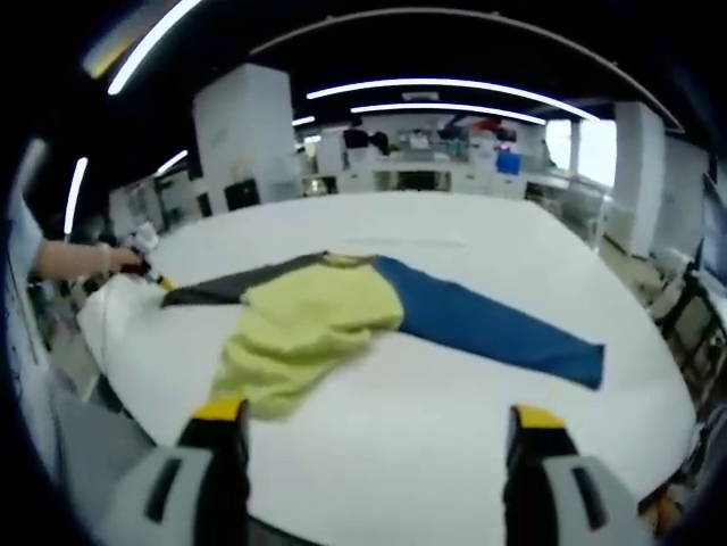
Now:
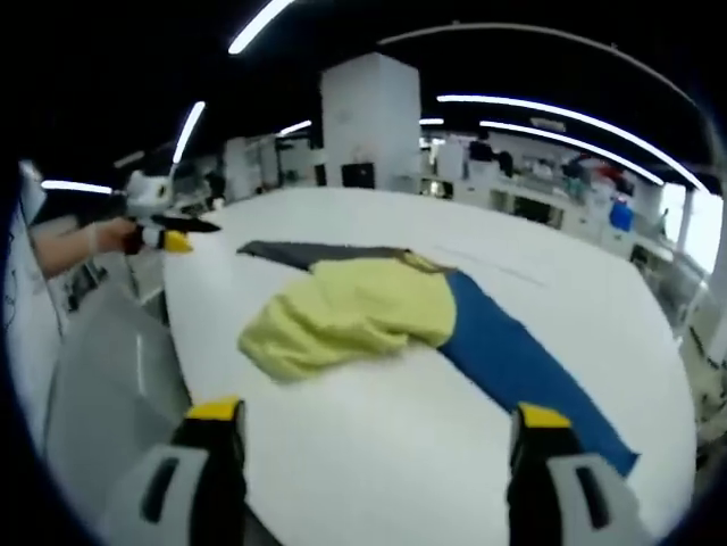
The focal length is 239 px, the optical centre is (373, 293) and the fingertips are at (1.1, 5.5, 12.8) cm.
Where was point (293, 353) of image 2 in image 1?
[275, 387]
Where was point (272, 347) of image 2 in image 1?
[250, 390]
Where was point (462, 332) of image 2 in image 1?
[412, 308]
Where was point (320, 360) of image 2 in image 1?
[303, 382]
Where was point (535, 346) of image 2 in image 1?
[476, 297]
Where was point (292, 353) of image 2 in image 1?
[274, 387]
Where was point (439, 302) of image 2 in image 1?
[378, 289]
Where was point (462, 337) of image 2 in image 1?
[415, 312]
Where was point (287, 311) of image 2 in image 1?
[248, 348]
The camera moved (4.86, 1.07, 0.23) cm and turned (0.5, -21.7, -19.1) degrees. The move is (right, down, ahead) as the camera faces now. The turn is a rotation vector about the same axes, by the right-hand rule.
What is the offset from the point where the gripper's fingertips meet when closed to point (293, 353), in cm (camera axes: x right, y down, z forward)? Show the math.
Same point in image 1: (275, 387)
Lens distortion: too large to triangulate
Depth: about 25.5 cm
Right of the camera: about -9.1 cm
Down from the camera: about 6.7 cm
Offset = (right, down, depth) - fingertips = (-9.1, 6.7, 25.5) - (1.1, 5.5, 12.8) = (-10.2, 1.2, 12.7) cm
Between the fingers? no
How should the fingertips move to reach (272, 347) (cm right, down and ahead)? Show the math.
Same point in image 1: (250, 390)
Lens distortion: too large to triangulate
Depth: about 26.1 cm
Right of the camera: about -12.1 cm
Down from the camera: about 6.4 cm
Offset = (right, down, depth) - fingertips = (-12.1, 6.4, 26.1) - (1.1, 5.5, 12.8) = (-13.2, 0.9, 13.3) cm
Between the fingers? no
